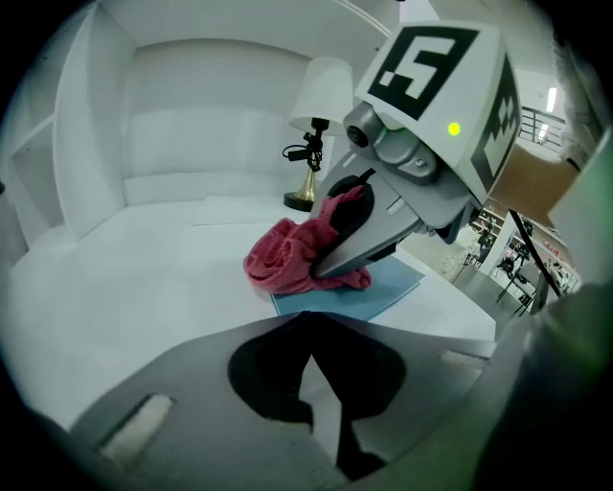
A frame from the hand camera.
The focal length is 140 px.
**Question:** Compared with the surface at column 290, row 162, is the cloth at column 288, row 260 closer to the camera?
[1] No [2] Yes
**Answer:** [2]

**Question:** Distance of the surface at column 280, row 308 from the lens?
[1] 0.120 meters [2] 0.057 meters
**Answer:** [1]

**Question:** which of the surface at column 259, row 128 and the surface at column 201, row 322 does the camera see from farther away
[1] the surface at column 259, row 128 [2] the surface at column 201, row 322
**Answer:** [1]

**Question:** What's the depth of the surface at column 197, row 216 in this frame?
[1] 0.265 meters [2] 0.127 meters [3] 0.184 meters
**Answer:** [1]

**Question:** Distance of the surface at column 332, row 296 from the lens?
[1] 0.140 meters [2] 0.080 meters
**Answer:** [1]

**Question:** Tell me how far into the scene the surface at column 330, row 228 sits, measured from the camera.
[1] 0.122 meters [2] 0.182 meters
**Answer:** [1]

**Question:** Any idea how far the cloth at column 288, row 260 is from the surface at column 280, row 308?
[1] 0.010 meters [2] 0.005 meters [3] 0.021 meters [4] 0.044 meters
**Answer:** [4]

